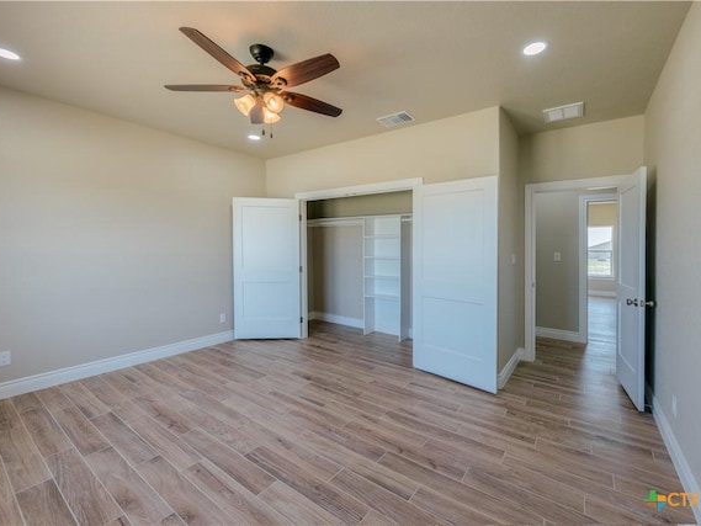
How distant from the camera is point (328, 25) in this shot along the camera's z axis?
2.00 m

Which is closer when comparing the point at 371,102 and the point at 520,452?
the point at 520,452

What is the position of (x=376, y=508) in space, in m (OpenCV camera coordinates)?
(0.14, 1.33, 1.73)

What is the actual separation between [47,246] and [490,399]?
4503 mm

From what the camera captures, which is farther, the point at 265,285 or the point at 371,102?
the point at 265,285

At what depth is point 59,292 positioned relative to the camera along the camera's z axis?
129 inches

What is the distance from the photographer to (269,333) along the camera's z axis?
4.80 meters

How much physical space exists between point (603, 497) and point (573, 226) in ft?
12.9

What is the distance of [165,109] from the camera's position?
331 centimetres

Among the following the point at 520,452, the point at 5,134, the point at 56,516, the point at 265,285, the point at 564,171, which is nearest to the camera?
the point at 56,516

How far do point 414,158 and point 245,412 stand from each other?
3.10 meters

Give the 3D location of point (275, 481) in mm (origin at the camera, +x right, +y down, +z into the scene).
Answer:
(-453, 1324, 1949)

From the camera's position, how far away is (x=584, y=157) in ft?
11.6

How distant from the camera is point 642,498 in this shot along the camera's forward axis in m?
1.76

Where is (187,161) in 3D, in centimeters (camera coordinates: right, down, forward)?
(-213, -133, 425)

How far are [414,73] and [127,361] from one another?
4239mm

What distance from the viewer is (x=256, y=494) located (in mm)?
1844

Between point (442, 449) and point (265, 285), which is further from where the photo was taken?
point (265, 285)

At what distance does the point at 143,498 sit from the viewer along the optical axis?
1827 mm

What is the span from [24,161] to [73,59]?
127 centimetres

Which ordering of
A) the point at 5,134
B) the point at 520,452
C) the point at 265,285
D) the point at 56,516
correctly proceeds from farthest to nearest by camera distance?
the point at 265,285
the point at 5,134
the point at 520,452
the point at 56,516

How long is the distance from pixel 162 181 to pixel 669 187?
16.3ft

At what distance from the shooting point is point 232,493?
185 cm
